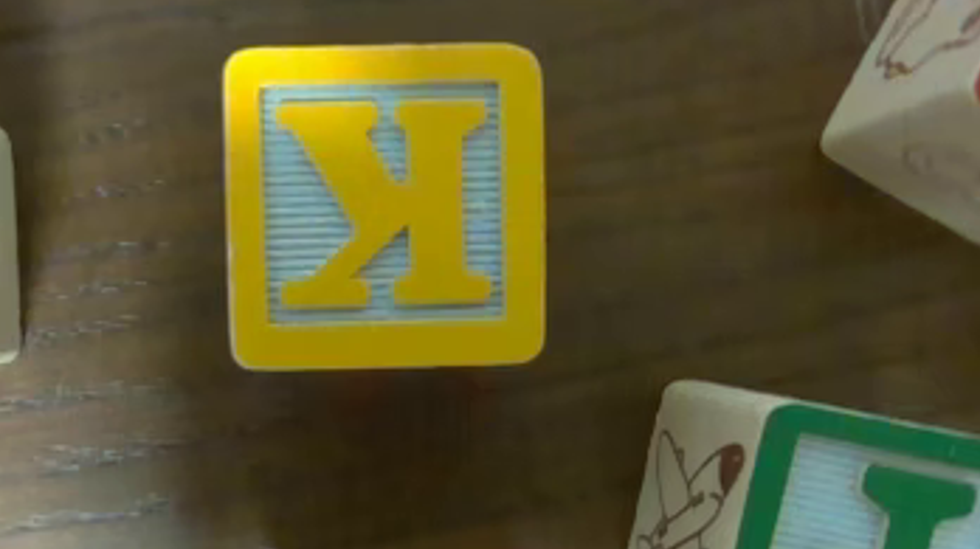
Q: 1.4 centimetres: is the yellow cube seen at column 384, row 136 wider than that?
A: Yes
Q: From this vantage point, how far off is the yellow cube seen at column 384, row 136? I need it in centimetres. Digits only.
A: 8.6
